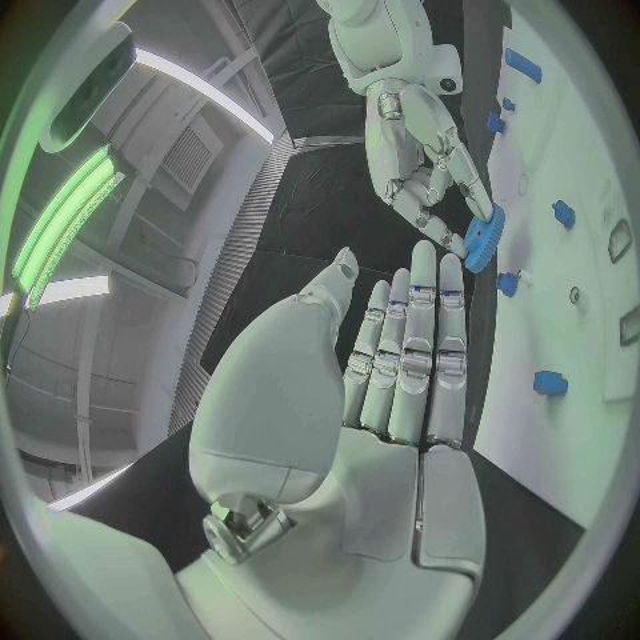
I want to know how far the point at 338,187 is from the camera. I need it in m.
0.96 m

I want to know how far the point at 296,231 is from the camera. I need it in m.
1.01 m

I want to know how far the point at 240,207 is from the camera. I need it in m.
1.37 m

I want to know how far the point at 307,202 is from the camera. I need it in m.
1.04 m

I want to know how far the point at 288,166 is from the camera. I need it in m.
1.22 m

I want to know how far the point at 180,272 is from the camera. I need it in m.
1.41 m

